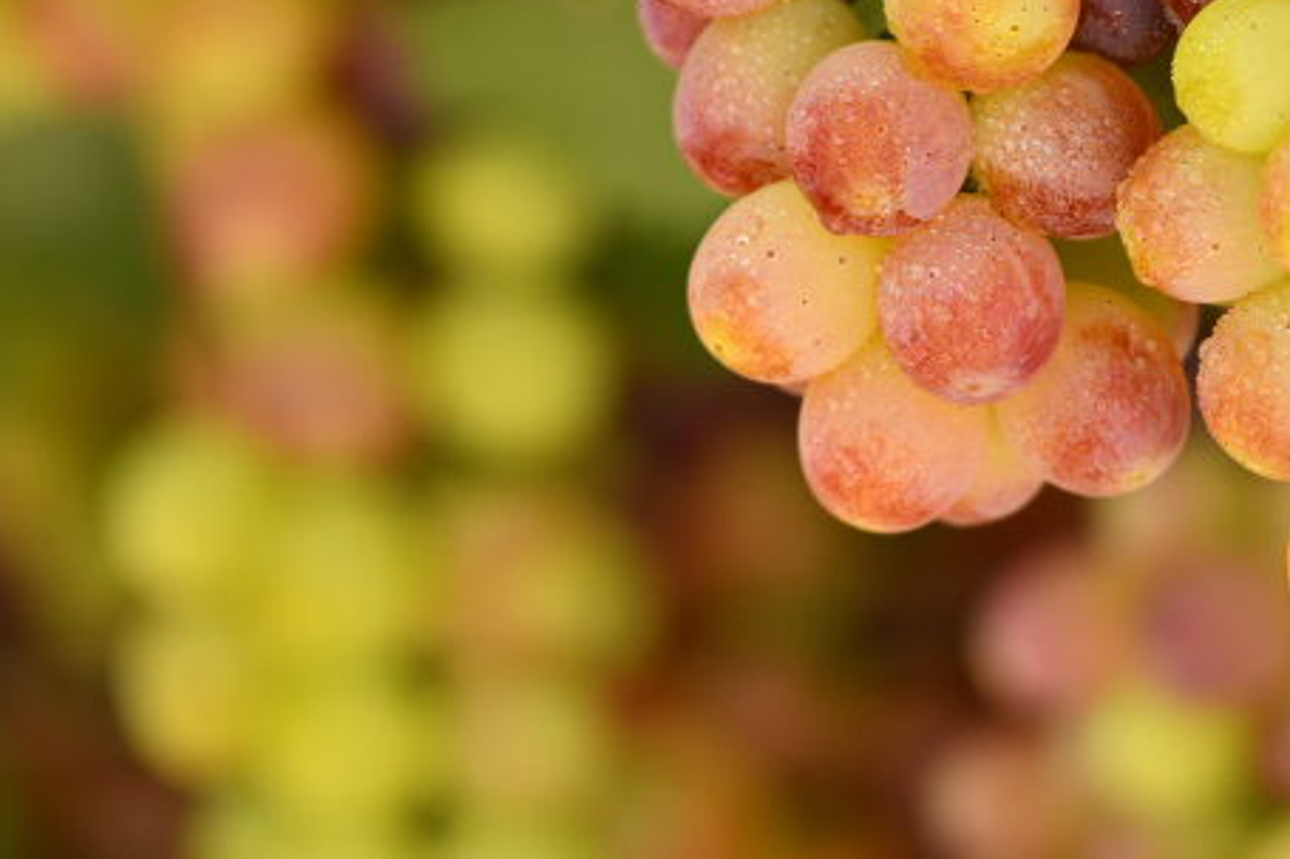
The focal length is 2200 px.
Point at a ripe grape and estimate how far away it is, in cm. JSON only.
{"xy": [1101, 401], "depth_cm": 21.6}
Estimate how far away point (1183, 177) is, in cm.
20.5
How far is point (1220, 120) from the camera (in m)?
0.201
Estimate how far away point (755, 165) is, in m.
0.223
